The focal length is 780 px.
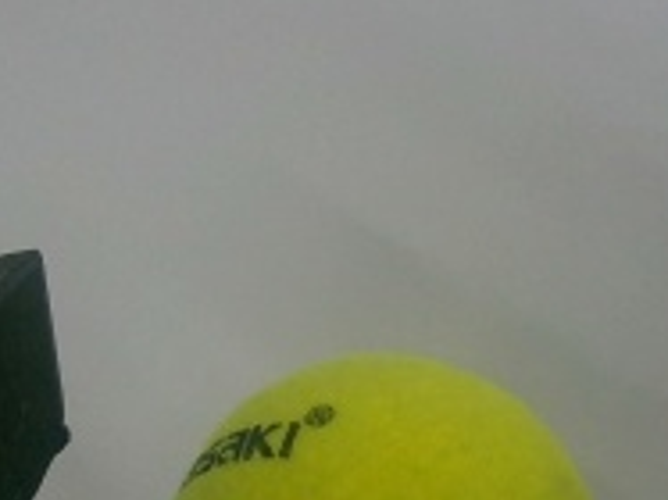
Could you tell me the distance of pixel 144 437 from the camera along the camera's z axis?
0.169 metres

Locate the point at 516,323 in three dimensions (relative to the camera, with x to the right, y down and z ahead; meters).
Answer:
(0.040, 0.016, 0.168)

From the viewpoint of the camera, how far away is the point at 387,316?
174 mm

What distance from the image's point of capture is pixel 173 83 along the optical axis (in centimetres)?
21.6

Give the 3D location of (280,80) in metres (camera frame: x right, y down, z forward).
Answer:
(-0.014, -0.045, 0.210)

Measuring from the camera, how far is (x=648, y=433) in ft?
0.500

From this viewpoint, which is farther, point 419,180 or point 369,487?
point 419,180

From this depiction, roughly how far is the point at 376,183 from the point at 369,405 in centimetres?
9.5

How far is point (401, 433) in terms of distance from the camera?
0.323 ft

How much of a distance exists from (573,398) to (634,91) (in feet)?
0.261

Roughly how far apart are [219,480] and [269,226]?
0.308ft

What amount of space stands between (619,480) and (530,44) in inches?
4.38

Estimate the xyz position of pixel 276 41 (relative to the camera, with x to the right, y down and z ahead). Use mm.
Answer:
(-16, -57, 217)

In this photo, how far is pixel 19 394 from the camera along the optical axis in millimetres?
85

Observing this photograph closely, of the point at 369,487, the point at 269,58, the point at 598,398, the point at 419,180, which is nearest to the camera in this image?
the point at 369,487

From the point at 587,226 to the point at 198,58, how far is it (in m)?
0.114

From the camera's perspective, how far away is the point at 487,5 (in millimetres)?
211

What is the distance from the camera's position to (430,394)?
0.105 m

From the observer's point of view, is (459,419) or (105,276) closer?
(459,419)

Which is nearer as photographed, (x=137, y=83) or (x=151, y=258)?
(x=151, y=258)

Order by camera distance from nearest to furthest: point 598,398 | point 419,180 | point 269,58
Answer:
point 598,398
point 419,180
point 269,58

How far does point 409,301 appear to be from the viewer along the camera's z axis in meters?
0.174

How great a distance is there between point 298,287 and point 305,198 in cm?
2.4
